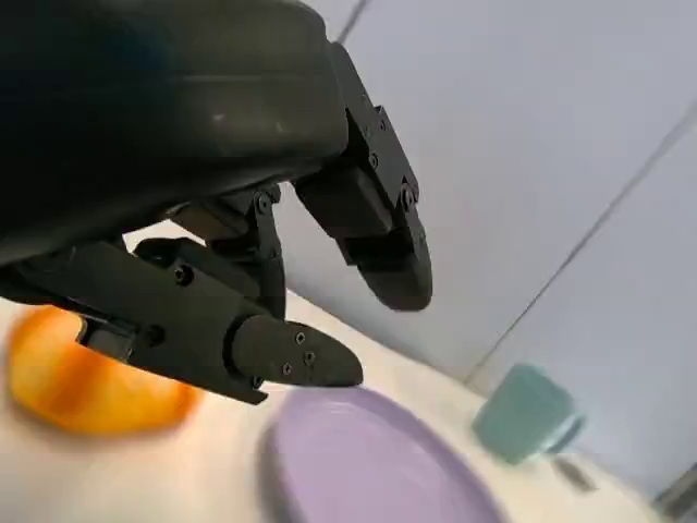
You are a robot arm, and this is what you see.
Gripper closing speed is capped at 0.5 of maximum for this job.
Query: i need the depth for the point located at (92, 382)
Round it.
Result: 9in
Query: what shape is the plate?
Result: It looks round with a raised rim.
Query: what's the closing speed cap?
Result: 0.5 of maximum
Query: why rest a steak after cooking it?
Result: Resting helps the meat keep more of its juices when it's cut.
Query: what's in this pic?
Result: A black robot gripper above a pale surface with a purple plate, a blurry orange object and a teal mug lying on its side.
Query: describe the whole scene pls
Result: A black gripper with jointed fingers fills the upper left, held over a light-coloured surface. Below it are a purple plate and a blurry rounded orange item, with a teal mug further back on the right. A plain pale wall with dark seam lines is behind them.
